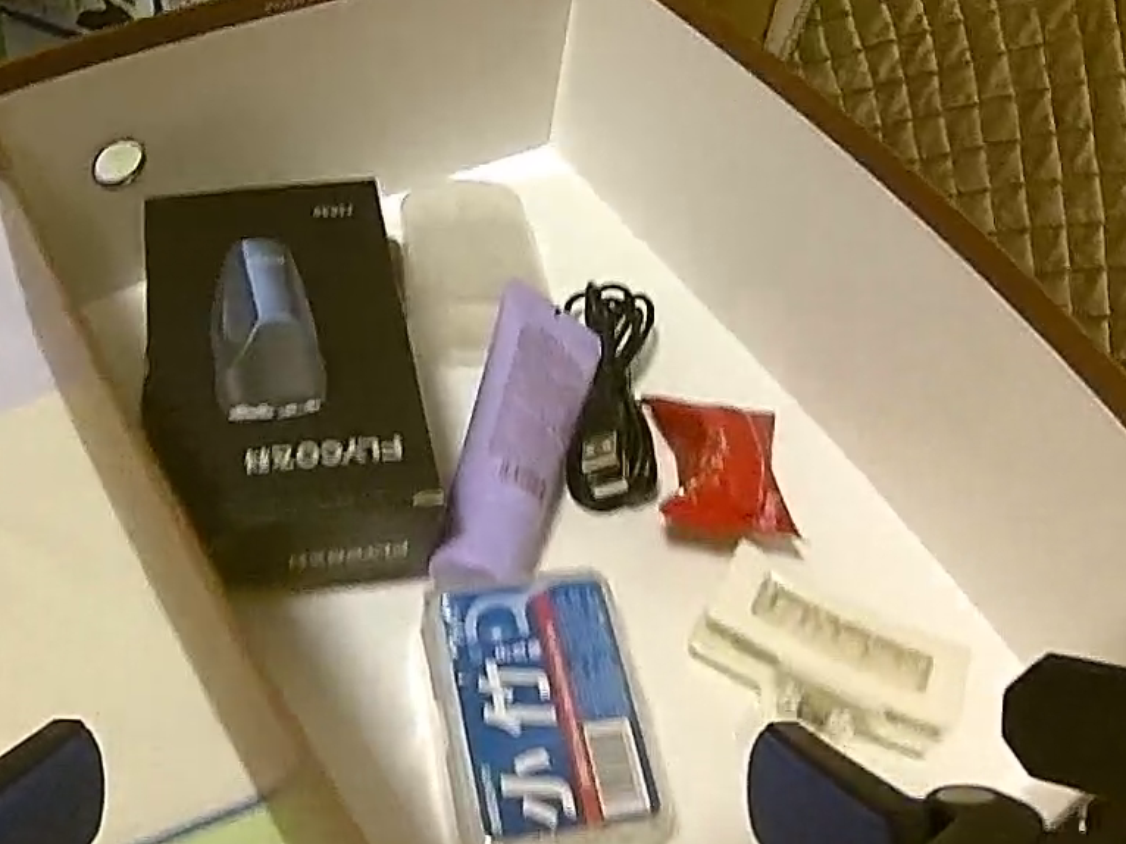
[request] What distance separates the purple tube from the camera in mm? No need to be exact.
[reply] 370
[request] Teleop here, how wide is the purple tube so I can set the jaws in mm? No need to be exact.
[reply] 34
